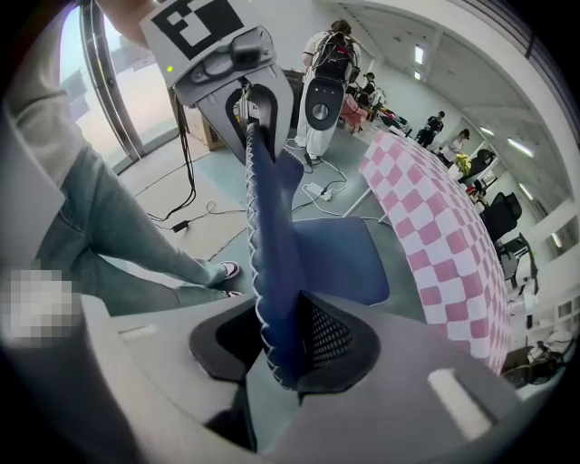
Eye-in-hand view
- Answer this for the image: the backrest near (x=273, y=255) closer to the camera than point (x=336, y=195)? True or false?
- true
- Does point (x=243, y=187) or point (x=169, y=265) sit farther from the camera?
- point (x=243, y=187)
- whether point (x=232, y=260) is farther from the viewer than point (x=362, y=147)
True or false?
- false
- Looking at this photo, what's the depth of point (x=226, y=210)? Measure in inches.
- 40.5 inches
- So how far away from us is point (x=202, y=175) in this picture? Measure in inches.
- 46.5 inches
